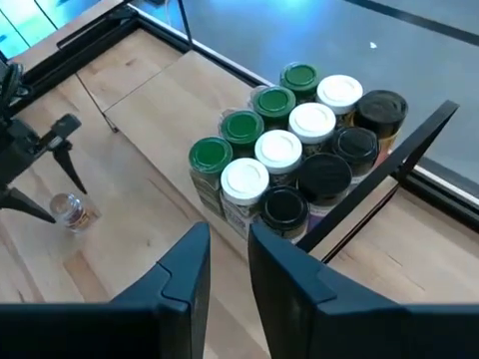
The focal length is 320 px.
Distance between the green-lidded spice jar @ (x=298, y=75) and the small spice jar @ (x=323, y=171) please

12.8 centimetres

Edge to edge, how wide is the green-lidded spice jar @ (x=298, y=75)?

4.0 centimetres

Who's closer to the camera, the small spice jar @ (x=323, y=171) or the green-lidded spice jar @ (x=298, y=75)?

the small spice jar

